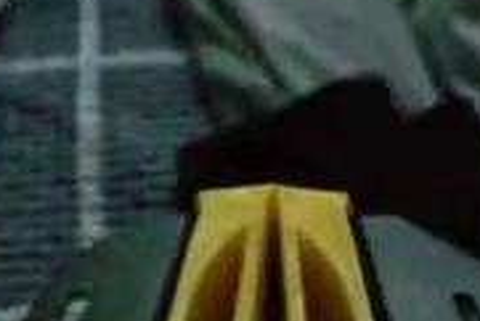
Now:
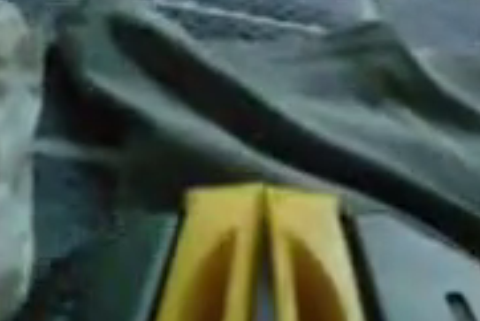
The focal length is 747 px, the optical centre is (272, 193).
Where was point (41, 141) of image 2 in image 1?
out of view
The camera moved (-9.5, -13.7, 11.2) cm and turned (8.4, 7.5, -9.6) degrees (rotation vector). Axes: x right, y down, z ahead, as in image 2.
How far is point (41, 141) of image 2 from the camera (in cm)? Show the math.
Match in image 1: out of view, so can't triangulate
Depth by eye ≈ 42.1 cm
